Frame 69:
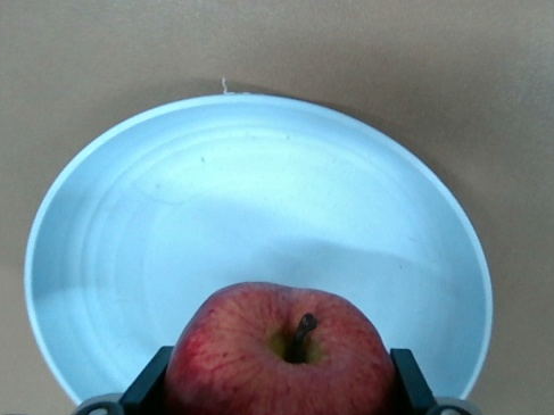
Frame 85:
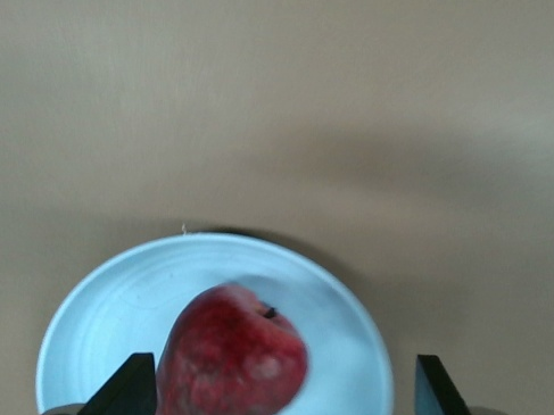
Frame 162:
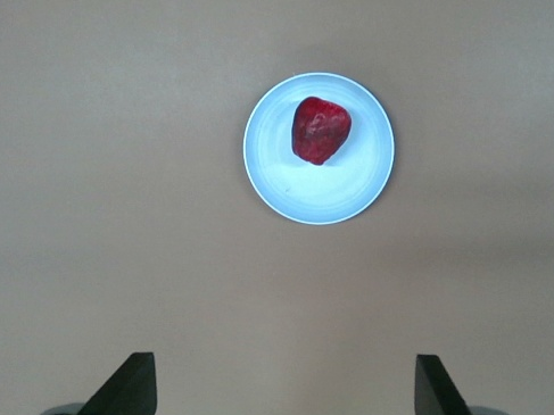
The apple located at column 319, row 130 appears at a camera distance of 20.9 inches.
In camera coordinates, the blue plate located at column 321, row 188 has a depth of 23.9 inches.
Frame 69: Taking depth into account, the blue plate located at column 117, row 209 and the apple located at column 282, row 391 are 4.6 inches apart.
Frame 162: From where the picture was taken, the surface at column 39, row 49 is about 25.0 inches away.
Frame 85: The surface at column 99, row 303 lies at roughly 10.3 inches from the camera.
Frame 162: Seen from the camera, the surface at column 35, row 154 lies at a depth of 26.2 inches.
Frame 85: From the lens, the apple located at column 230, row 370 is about 8.2 inches away.
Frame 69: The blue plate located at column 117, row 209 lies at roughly 7.7 inches from the camera.
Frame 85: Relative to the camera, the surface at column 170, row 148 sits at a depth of 10.1 inches.
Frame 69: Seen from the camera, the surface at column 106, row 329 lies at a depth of 8.6 inches.
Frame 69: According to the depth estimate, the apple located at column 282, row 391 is 4.5 inches from the camera.
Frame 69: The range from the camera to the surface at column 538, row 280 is 7.8 inches.
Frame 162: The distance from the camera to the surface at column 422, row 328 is 24.8 inches.
